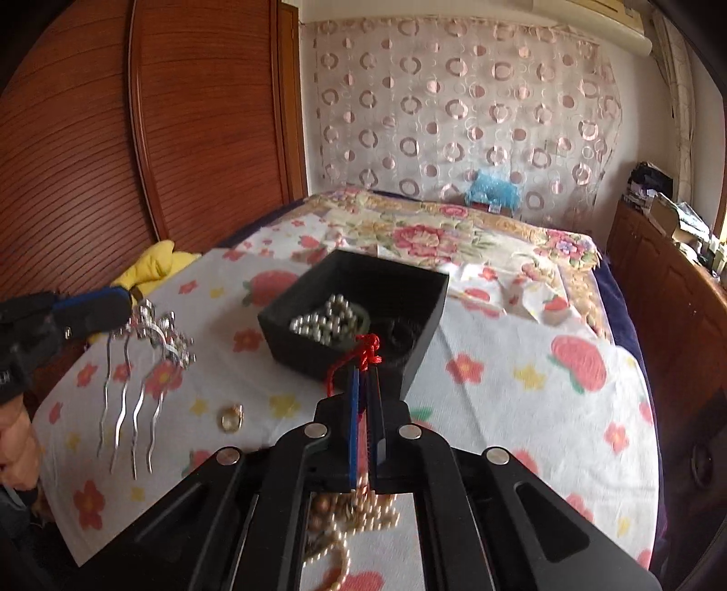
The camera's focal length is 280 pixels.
- Estimate depth: point column 206, row 394.
- 22.1 cm
- How far off is point column 310, row 345 from whoever took this picture?
- 20.4 cm
- Depth estimate for point column 462, row 211, please.
- 123.9 cm
- Between point column 334, row 307 and point column 139, row 240, which is nearer the lens?
- point column 334, row 307
